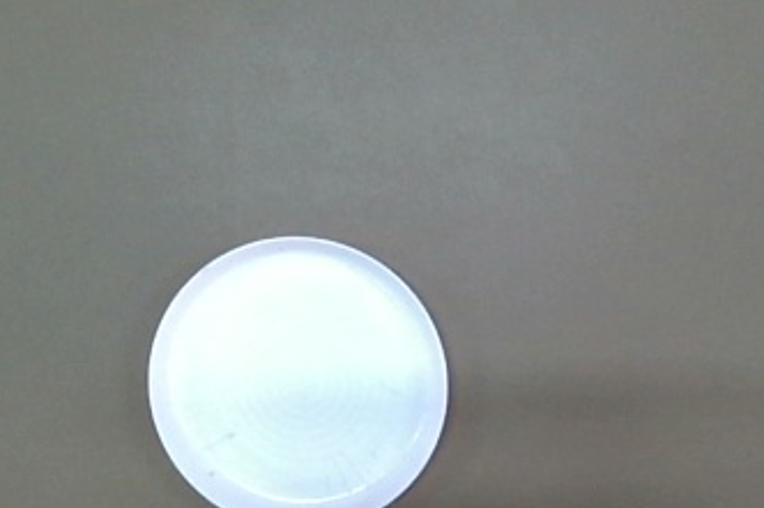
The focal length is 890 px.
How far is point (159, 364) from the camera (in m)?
0.545
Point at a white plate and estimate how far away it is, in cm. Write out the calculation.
Location: (295, 375)
Opposite edges: (192, 278), (404, 490)
Apparent size = sqrt((404 - 192)**2 + (490 - 278)**2) = 300 px
True size ~ 18.2 cm
Distance = focal length * true size / apparent size = 890 * 18.2 / 300 = 54.0 cm
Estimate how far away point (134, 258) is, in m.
0.550
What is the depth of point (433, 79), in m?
0.533
